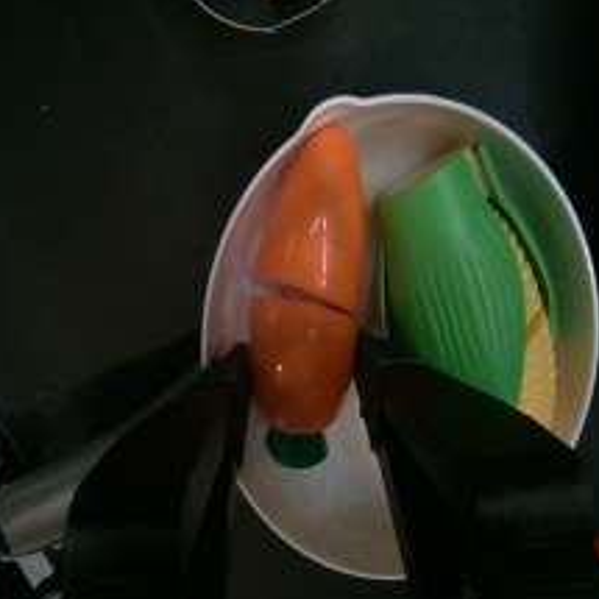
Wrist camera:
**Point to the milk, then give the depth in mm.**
This photo doesn't show any milk.

